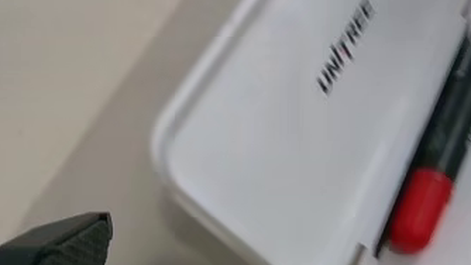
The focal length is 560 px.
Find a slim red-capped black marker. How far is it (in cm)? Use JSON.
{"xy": [444, 144], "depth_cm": 19.4}
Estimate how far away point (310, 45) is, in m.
0.180
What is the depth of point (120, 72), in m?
0.339
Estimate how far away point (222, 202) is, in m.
0.151
